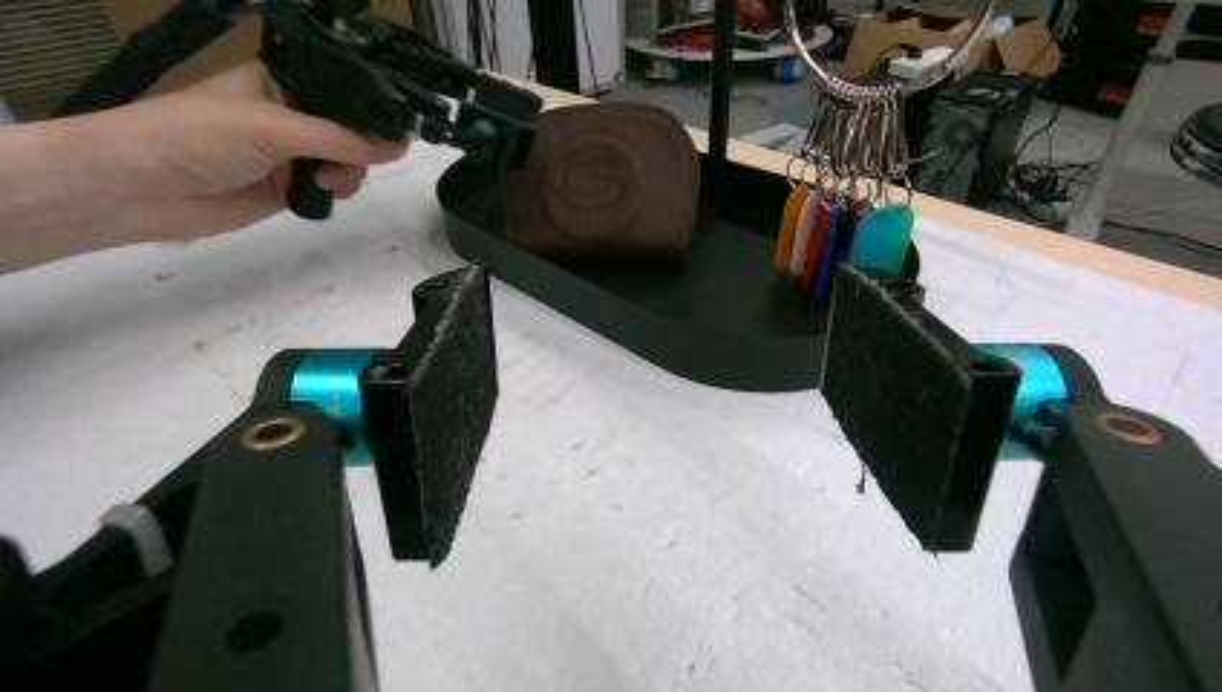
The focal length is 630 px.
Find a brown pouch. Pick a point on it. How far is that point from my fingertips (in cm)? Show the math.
Where the fingertips would meet: at (659, 381), depth ≈ 11.2 cm
Brown pouch: at (600, 194), depth ≈ 34.3 cm
Forward = object depth - fingertip depth = 34.3 - 11.2 = 23.1 cm
Right of the fingertips ≈ -1.4 cm
Down from the fingertips ≈ -8.9 cm
Straight-line distance = √(forward² + right² + down²) = √(23.1² + (-1.4)² + (-8.9)²) = 24.8 cm
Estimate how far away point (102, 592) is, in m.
0.065
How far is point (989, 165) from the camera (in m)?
1.563
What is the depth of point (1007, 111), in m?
1.491
